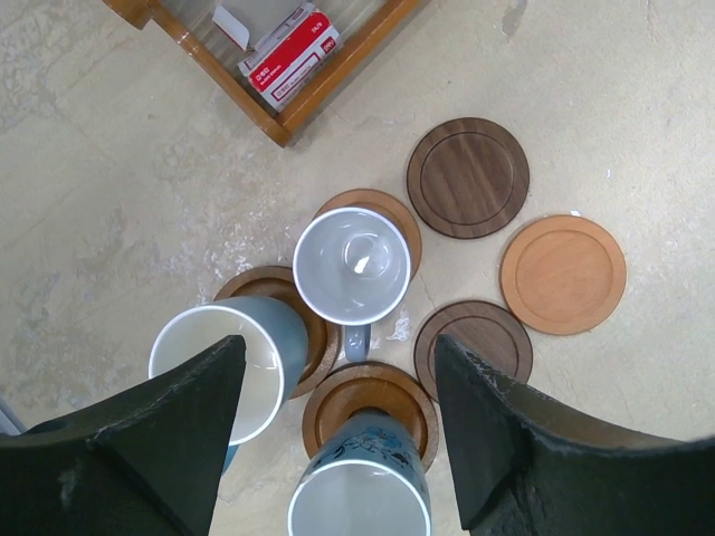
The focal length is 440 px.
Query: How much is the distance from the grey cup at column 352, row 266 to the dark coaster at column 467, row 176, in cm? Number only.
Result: 10.9
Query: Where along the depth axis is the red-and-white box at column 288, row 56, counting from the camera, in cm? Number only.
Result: 29.9
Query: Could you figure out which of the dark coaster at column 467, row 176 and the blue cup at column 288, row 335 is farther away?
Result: dark coaster
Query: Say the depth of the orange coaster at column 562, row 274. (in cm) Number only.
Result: 32.2
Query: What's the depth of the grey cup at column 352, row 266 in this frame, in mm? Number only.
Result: 335
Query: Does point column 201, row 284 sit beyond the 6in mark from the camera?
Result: Yes
